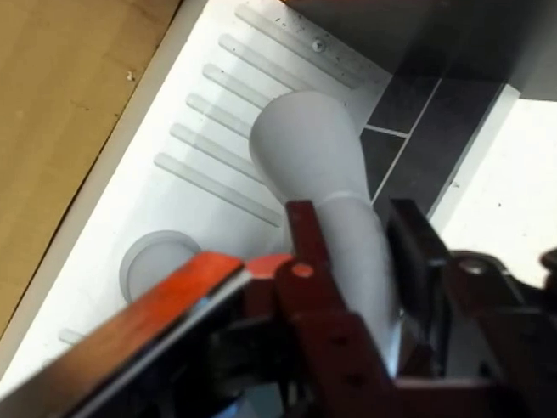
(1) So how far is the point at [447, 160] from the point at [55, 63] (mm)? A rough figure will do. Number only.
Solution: 255
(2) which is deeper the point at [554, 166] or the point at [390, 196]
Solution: point at [554, 166]
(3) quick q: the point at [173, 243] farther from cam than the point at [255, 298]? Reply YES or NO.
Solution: YES.
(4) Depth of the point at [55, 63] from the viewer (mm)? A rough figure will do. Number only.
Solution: 393
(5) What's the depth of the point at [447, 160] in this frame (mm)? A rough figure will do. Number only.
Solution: 289
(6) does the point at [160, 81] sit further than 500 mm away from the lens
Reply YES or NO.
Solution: NO.
